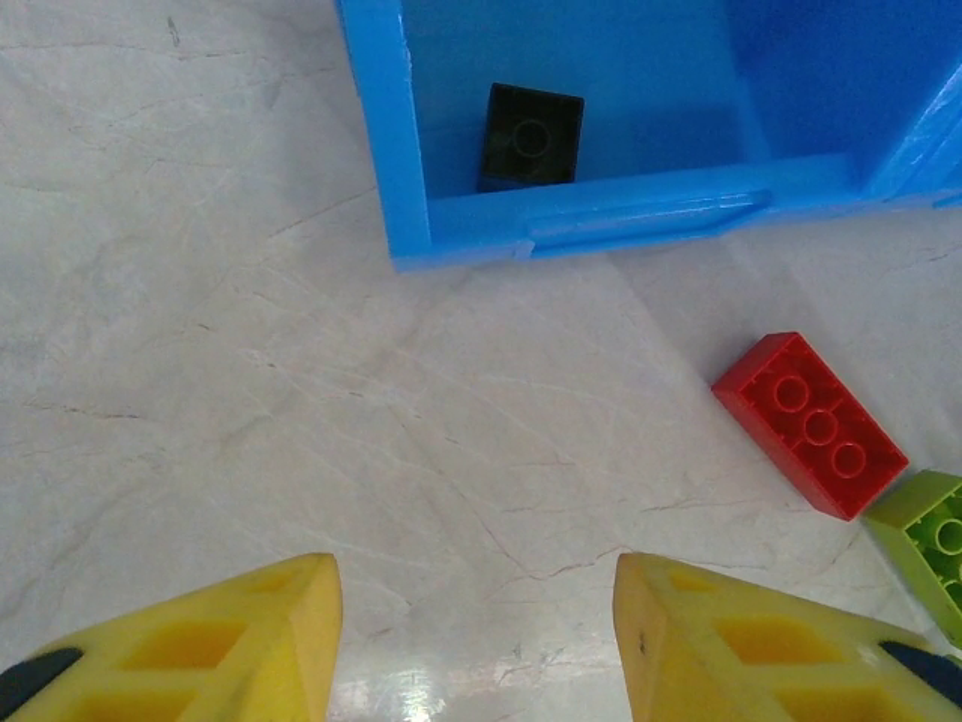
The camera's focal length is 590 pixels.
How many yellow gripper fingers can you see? There are two yellow gripper fingers.
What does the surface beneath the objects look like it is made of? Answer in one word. Marble
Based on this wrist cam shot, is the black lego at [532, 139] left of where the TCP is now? Nope
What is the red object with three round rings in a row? A toy building brick
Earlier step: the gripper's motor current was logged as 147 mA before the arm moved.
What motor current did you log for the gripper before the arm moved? The logged motor current was 147 mA.
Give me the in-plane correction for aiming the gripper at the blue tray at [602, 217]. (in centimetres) 3.7 to the right, then 3.5 up
